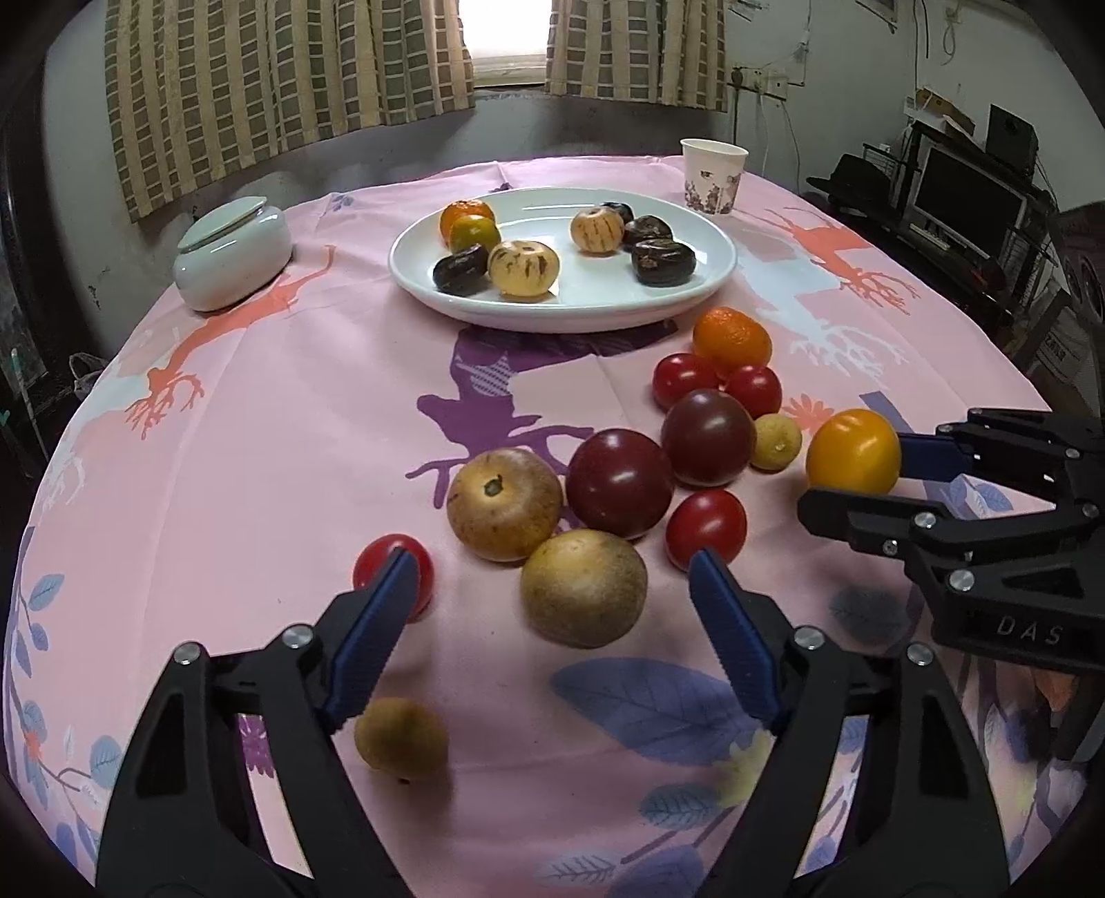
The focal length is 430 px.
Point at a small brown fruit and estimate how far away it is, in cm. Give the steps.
Position in the image: (504, 503)
Endpoints: (463, 544), (545, 462)
Size in pixels = √((545 − 463)² + (544 − 462)²) = 116 px
Actual size ≈ 4.0 cm
Depth = focal length × actual size ÷ size in pixels = 430 × 4.0 ÷ 116 = 14.8 cm
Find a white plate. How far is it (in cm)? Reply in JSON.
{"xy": [596, 291], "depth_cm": 27.1}
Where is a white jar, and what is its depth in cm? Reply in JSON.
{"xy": [239, 244], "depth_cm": 28.2}
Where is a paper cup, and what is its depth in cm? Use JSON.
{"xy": [711, 166], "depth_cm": 33.6}
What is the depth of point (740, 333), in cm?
20.0
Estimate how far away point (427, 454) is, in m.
0.187
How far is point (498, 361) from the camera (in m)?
0.228
